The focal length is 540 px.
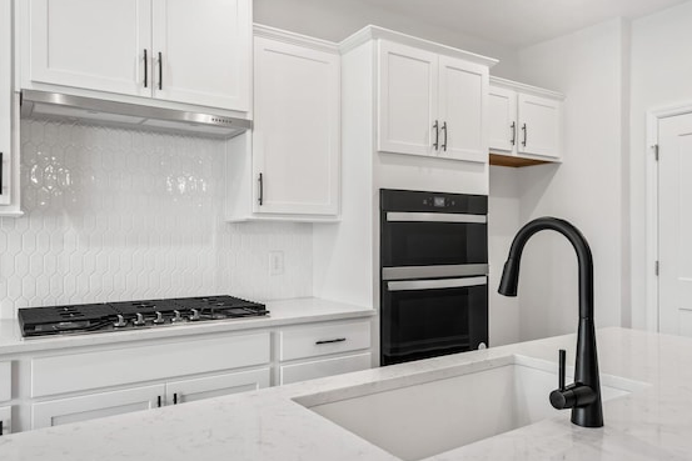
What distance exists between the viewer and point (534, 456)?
854mm

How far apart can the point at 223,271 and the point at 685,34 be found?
3221 mm

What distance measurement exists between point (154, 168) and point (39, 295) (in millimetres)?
809

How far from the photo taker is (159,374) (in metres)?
2.20

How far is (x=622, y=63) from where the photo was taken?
3645 mm

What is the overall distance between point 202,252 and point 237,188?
413mm

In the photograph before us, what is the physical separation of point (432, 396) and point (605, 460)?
1.80ft

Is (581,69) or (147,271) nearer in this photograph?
(147,271)

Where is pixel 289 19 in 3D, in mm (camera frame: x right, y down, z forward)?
(-331, -1248, 3231)

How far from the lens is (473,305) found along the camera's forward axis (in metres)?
3.09

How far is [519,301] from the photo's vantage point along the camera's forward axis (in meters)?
4.34

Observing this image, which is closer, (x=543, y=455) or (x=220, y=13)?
(x=543, y=455)

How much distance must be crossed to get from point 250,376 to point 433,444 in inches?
50.0

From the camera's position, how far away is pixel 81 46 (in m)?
2.27

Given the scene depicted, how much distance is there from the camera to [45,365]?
1982 millimetres

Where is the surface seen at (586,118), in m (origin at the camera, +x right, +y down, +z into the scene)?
(1.72, -0.81, 3.85)

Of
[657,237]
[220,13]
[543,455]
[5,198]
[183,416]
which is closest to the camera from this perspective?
[543,455]

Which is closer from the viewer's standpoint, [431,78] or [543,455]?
[543,455]

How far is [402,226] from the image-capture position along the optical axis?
2.85 metres

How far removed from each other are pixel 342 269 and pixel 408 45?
1.27 metres

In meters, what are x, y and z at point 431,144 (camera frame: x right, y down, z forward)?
(0.47, -0.48, 3.00)

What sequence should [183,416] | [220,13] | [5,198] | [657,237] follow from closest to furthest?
[183,416] → [5,198] → [220,13] → [657,237]

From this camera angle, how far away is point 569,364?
146 cm
